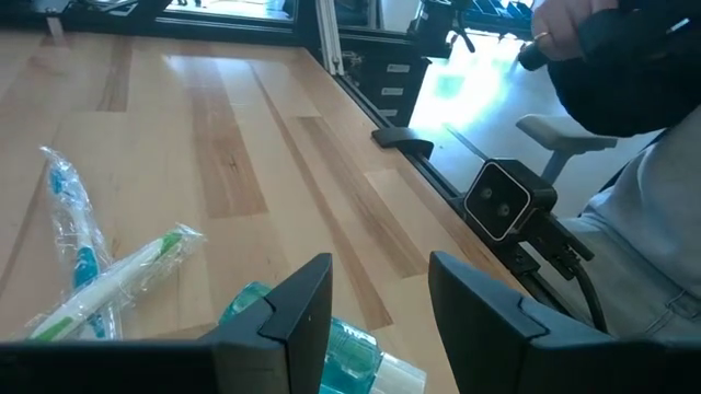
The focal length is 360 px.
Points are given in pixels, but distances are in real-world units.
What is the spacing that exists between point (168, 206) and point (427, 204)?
18.6 cm

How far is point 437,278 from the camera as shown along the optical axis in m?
0.099

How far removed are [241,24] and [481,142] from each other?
191.6 centimetres

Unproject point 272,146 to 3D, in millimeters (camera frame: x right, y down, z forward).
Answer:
(-69, -47, 305)

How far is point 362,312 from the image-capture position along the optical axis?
0.628ft

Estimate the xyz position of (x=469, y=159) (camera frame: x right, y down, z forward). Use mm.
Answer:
(651, -232, 1978)

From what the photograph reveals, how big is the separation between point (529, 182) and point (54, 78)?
419mm

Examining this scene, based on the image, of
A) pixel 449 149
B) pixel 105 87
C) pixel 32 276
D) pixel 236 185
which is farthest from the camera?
pixel 449 149

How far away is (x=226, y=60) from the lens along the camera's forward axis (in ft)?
1.463

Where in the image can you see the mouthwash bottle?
[329, 349]

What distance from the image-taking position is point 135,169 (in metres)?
0.249

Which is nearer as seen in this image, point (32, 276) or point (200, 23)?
point (32, 276)

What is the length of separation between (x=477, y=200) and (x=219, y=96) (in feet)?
0.895

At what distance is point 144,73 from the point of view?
1.219 feet

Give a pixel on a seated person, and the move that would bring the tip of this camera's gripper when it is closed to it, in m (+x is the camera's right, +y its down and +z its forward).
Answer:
(630,164), offset (0.486, -0.084, 0.518)

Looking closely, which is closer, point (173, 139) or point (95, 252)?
point (95, 252)

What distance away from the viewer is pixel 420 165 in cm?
32.9

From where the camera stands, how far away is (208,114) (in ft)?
1.083

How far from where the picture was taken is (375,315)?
0.191 meters
